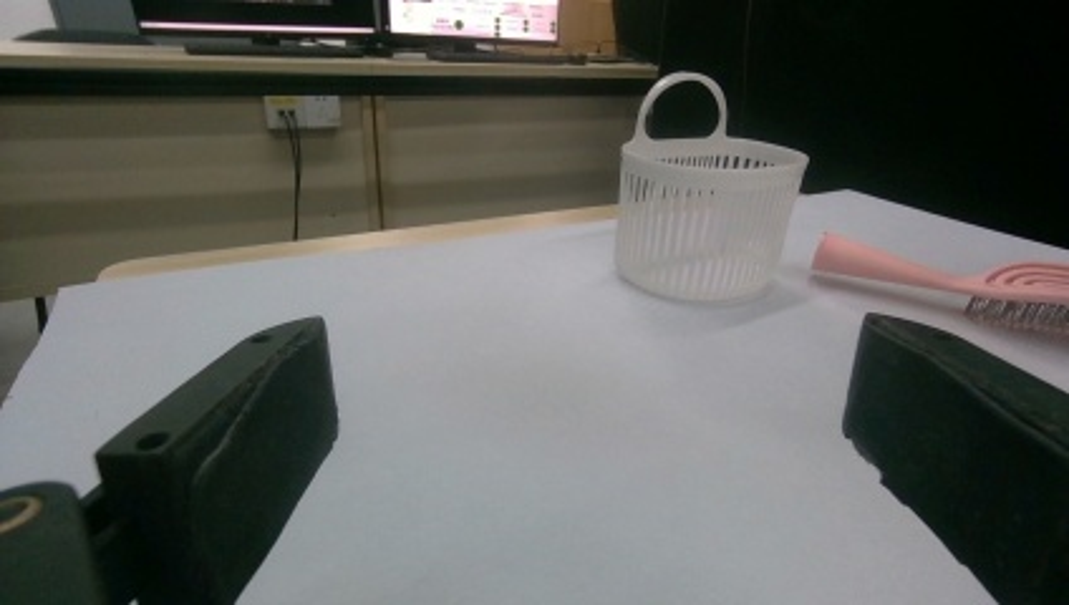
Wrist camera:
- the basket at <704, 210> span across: 12.1 centimeters
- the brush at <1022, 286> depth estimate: 35.4 centimeters
